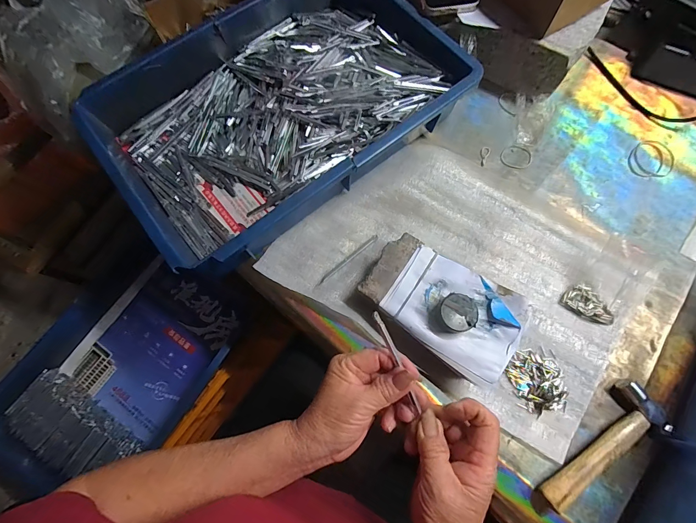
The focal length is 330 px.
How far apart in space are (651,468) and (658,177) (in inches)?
13.73

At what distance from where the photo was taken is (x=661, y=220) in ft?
1.381

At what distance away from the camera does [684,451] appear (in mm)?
318

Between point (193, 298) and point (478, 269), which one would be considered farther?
point (193, 298)

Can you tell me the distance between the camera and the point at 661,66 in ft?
1.526

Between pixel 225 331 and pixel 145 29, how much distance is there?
1.690ft

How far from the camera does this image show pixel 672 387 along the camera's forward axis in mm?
371

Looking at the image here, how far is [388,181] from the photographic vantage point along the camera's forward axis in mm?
428

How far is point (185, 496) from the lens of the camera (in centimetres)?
25.4

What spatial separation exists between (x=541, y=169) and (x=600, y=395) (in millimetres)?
281

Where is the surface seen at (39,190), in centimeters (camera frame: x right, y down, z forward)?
(-75.7, -17.4, 81.2)

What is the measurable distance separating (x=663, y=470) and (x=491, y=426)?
226 millimetres

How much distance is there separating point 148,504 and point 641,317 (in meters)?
0.522

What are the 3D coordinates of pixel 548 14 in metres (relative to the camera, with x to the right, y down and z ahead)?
(0.229, -0.283, 0.380)

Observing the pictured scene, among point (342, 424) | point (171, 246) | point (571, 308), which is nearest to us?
point (342, 424)

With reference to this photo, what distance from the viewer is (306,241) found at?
1.367 feet

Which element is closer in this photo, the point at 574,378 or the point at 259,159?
the point at 574,378

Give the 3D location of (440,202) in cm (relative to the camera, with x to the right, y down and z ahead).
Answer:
(11.7, -7.5, 42.2)

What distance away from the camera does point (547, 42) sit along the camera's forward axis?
0.406 m

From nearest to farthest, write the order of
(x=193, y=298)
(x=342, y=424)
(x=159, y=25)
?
(x=342, y=424)
(x=159, y=25)
(x=193, y=298)

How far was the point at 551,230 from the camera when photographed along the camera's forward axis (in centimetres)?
41.3

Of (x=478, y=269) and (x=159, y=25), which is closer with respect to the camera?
(x=478, y=269)

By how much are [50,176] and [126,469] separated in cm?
85.4
